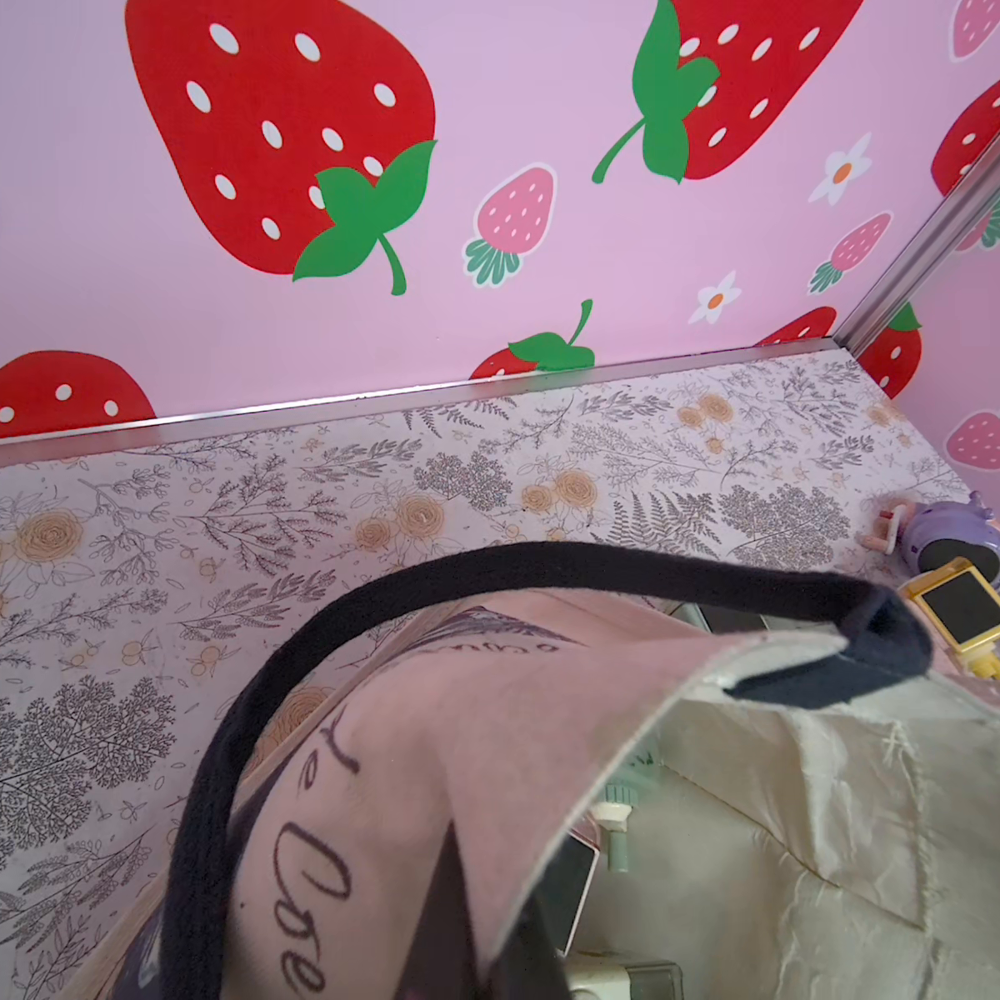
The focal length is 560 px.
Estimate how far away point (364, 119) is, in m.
0.340
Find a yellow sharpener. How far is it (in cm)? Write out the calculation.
Location: (972, 619)
Endpoints: (945, 642), (998, 596)
Apparent size = sqrt((998 - 945)^2 + (642 - 596)^2) = 70 px
Physical size: about 5.1 cm
Distance from the camera = focal length * physical size / apparent size = 560 * 5.1 / 70 = 40.8 cm
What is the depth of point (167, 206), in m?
0.338
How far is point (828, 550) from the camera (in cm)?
51.7
